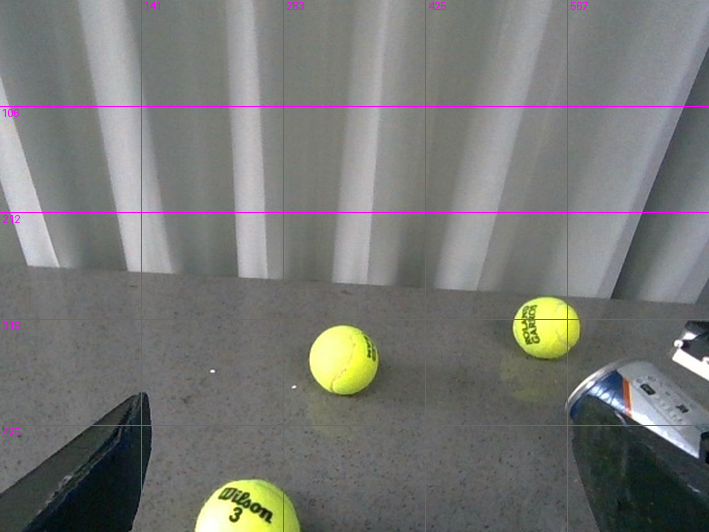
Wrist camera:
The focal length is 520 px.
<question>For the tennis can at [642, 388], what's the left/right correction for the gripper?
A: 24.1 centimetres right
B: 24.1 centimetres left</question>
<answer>A</answer>
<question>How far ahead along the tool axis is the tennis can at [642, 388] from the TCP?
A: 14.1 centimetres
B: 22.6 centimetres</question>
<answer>B</answer>
